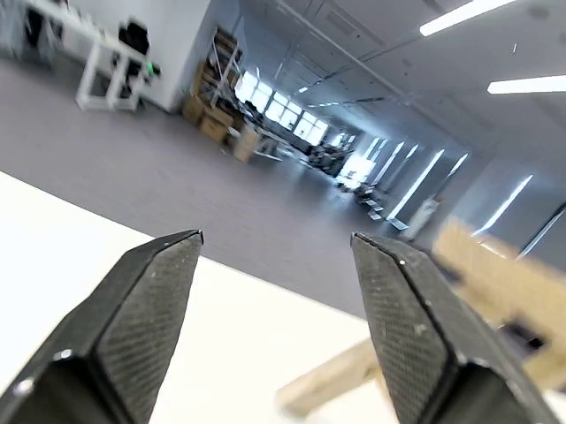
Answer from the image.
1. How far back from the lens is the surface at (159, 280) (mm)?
approximately 70 millimeters
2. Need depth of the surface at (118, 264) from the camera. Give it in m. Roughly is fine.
approximately 0.07 meters
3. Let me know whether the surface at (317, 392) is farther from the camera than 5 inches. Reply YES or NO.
YES
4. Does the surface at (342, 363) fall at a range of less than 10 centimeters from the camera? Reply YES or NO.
NO
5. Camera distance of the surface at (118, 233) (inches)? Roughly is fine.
approximately 15 inches
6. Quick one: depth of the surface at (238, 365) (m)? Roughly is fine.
approximately 0.29 meters
